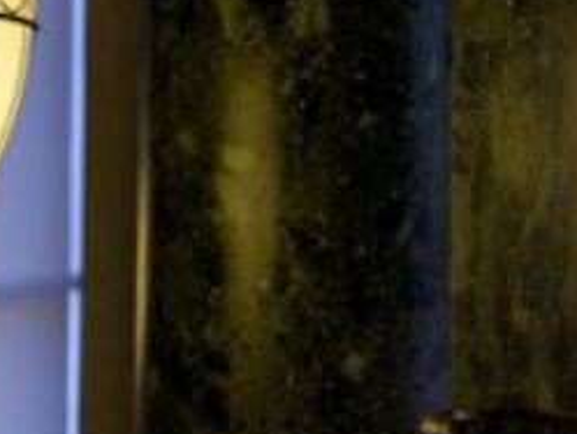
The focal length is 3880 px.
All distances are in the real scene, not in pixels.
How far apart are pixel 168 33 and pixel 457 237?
0.65m

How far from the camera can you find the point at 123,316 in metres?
5.32

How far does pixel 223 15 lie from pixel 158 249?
26 cm

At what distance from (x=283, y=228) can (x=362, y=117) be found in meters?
0.14

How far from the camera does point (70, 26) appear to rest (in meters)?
5.51

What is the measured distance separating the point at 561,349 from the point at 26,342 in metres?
2.76

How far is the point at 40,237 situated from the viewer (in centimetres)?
564

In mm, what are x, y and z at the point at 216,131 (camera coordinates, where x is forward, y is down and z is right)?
(3735, -82, -69)

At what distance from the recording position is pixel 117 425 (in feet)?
17.5

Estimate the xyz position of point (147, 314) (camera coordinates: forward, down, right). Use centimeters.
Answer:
(387, 10, -14)

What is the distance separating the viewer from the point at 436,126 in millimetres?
3653

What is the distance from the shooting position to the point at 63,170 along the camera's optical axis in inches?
219

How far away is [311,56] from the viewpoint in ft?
12.0

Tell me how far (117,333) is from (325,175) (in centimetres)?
170

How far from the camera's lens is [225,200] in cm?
373

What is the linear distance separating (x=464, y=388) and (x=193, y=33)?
68 cm

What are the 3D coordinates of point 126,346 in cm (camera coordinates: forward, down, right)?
(530, 18, -22)

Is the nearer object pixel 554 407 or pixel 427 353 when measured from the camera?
pixel 554 407

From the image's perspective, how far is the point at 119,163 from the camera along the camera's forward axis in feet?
17.5
